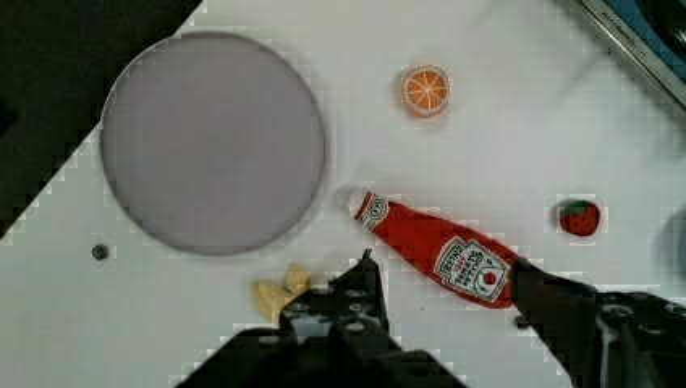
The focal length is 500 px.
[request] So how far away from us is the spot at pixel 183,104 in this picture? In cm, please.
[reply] 51.5 centimetres
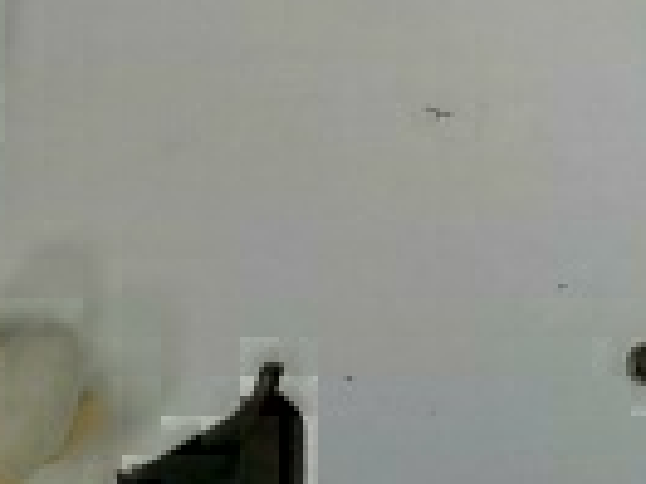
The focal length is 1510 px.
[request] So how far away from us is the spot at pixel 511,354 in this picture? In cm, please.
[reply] 53.3 centimetres
